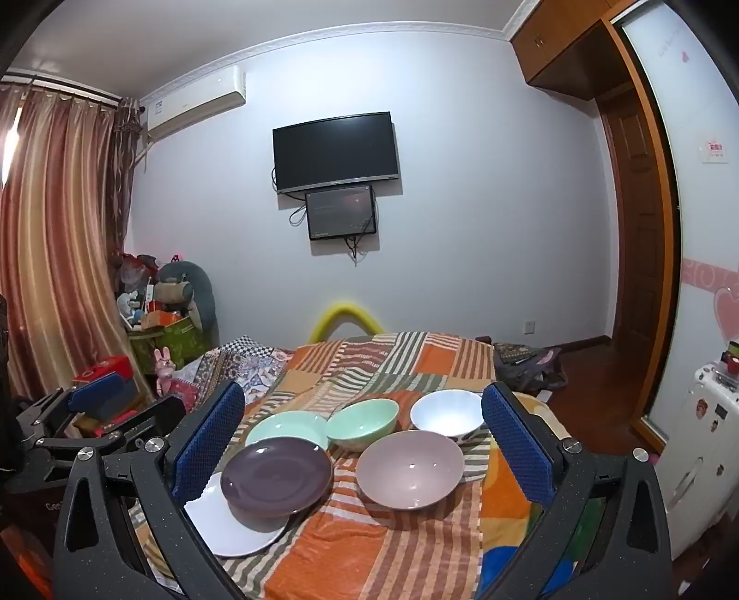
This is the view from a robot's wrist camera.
Query: What's the z-distance of point [396, 351] from the camera?
Result: Around 0.92 meters
Query: At what distance from the camera does point [251, 229] appear?
Result: Around 1.70 meters
Query: please estimate depth for point [523, 367]
Result: Around 1.41 meters
